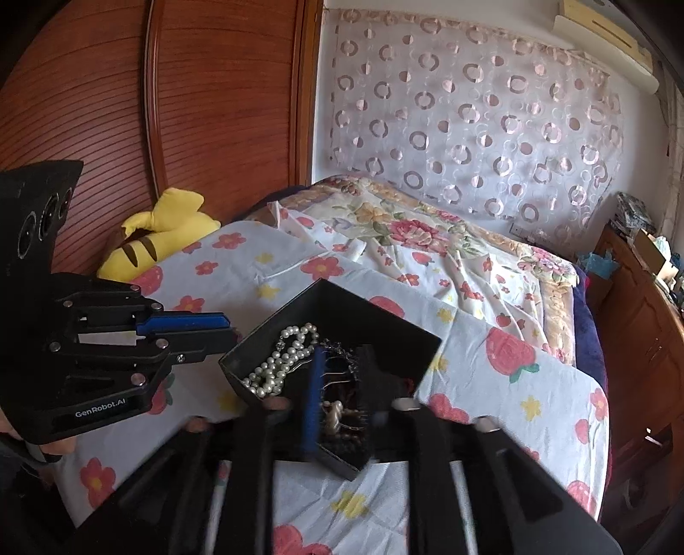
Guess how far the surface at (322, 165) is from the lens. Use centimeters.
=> It's about 216 centimeters away.
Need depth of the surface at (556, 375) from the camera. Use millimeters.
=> The camera is 235 millimeters from the surface at (556, 375).
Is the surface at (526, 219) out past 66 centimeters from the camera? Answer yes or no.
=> Yes
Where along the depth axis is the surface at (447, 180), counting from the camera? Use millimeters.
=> Its depth is about 1731 millimeters.
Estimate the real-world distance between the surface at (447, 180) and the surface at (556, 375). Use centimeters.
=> Roughly 183 centimeters in a straight line.
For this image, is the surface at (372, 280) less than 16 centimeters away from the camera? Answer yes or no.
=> No
